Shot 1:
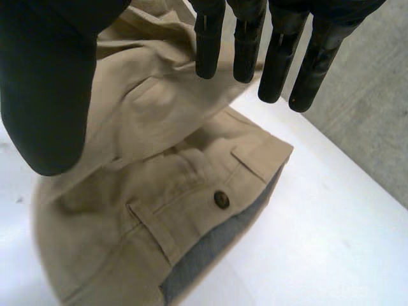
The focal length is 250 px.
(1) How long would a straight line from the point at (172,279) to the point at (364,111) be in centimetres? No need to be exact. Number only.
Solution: 62
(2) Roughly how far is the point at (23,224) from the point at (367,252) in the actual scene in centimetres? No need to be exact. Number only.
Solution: 41
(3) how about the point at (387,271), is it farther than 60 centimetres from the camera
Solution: No.
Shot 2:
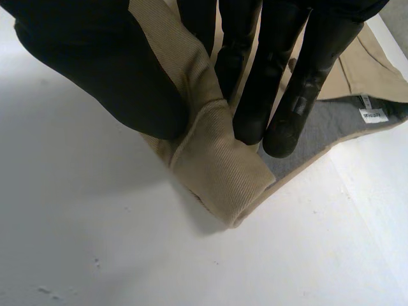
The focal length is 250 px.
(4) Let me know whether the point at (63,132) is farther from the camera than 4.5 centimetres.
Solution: Yes.
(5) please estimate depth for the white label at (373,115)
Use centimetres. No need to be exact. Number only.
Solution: 28
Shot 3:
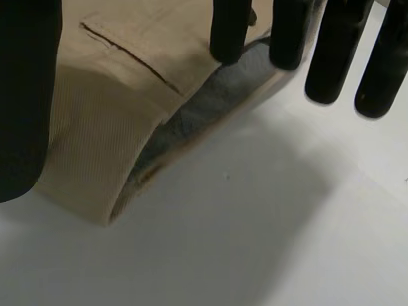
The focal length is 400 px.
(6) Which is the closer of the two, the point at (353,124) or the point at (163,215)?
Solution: point at (163,215)
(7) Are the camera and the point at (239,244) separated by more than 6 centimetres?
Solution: Yes.
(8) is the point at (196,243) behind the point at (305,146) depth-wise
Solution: No.
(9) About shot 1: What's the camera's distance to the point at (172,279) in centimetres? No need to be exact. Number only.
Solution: 19
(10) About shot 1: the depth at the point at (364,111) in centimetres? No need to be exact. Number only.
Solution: 61
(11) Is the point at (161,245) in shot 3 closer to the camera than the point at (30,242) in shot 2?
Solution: No.
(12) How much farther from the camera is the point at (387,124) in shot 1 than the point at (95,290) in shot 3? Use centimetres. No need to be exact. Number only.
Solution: 47
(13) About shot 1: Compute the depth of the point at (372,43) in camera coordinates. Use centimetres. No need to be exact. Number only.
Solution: 58
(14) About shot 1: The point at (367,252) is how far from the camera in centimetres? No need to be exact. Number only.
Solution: 35
